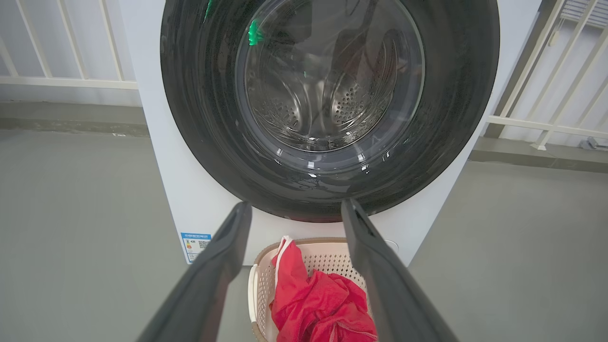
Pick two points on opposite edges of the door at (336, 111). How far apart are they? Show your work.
True span ≈ 45.2 cm
Edge pixels: (171, 111), (483, 111)
Span in pixels = 483 − 171 = 312 px
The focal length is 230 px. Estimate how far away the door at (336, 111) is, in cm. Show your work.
Depth = focal length × true span ÷ span in pixels = 230 × 45.2 ÷ 312 = 33.3 cm
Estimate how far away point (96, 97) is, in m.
0.980
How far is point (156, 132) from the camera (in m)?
0.358
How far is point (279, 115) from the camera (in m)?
0.385
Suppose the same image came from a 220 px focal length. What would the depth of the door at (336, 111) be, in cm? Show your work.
Depth = focal length × true span ÷ span in pixels = 220 × 45.2 ÷ 312 = 31.9 cm
